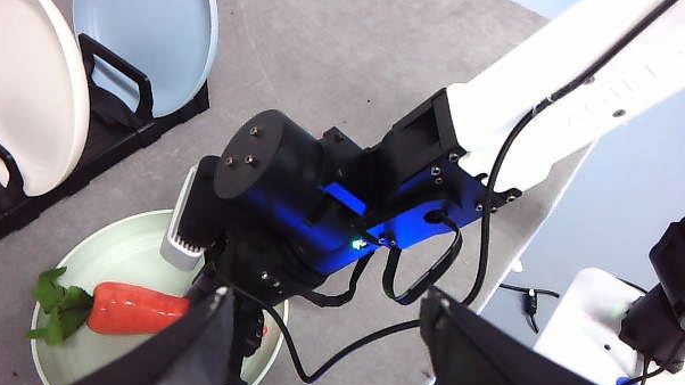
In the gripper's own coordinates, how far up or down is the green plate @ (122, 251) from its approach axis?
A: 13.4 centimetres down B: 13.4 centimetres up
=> A
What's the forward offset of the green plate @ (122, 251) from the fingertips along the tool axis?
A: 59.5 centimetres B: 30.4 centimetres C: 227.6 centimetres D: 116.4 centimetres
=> B
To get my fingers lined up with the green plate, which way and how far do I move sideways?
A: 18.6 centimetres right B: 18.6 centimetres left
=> B
